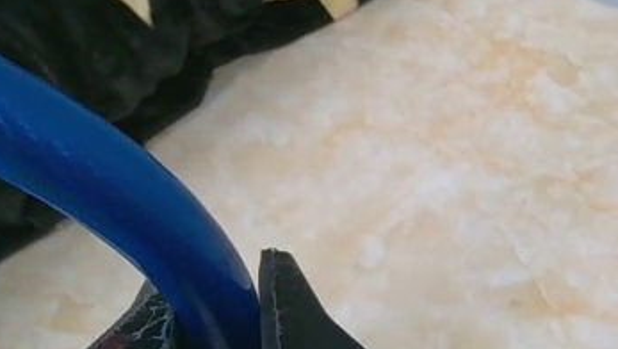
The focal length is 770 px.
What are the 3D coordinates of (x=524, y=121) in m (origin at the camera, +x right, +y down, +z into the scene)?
(0.154, -0.038, 0.562)

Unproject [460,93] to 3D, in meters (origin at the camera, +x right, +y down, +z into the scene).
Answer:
(0.114, -0.062, 0.591)

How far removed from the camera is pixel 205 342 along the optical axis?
95mm

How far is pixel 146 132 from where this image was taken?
0.609m

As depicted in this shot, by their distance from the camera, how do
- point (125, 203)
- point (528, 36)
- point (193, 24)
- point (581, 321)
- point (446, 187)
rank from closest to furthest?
point (125, 203), point (581, 321), point (446, 187), point (193, 24), point (528, 36)

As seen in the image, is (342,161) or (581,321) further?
(342,161)

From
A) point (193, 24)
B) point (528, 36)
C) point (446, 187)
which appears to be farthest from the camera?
point (528, 36)

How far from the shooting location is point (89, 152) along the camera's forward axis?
0.087 m

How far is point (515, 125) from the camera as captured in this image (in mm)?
562

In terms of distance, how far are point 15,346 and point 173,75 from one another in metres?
0.234

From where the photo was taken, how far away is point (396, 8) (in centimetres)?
66.6

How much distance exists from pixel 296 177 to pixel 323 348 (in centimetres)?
47.4

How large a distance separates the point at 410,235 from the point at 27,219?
0.278 m

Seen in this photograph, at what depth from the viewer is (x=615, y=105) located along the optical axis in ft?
1.827

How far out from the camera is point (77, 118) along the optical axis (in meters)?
0.087

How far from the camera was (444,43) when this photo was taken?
628mm

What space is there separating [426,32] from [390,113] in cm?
9.2

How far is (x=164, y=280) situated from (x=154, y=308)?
11 millimetres

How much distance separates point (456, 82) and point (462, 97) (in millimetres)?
17

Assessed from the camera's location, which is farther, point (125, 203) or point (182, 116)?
point (182, 116)

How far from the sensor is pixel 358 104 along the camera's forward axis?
1.978 feet

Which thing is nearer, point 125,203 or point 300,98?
point 125,203

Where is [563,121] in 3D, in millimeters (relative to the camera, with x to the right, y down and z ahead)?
(179, -38, 556)
